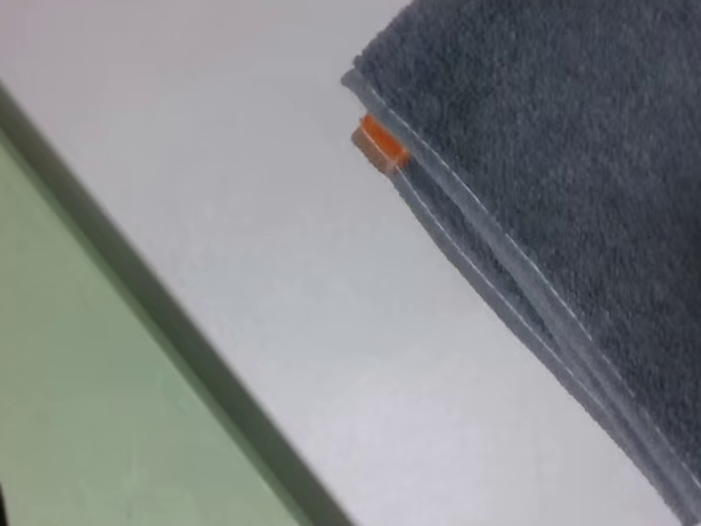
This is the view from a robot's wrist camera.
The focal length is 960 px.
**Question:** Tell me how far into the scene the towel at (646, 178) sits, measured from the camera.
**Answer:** About 25.9 cm

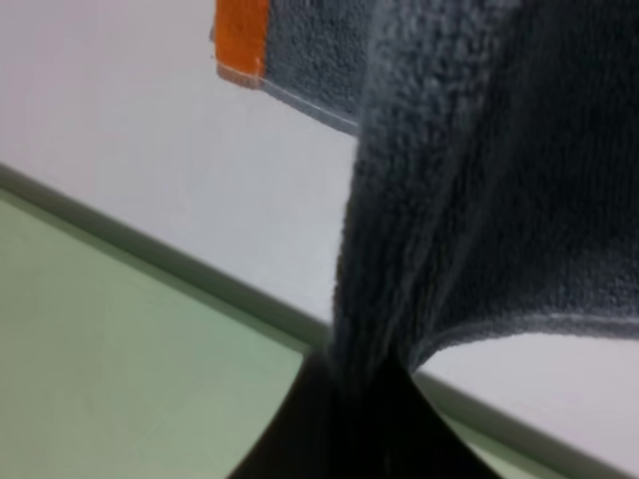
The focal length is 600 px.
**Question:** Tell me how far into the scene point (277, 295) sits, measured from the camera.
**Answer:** About 25.5 cm

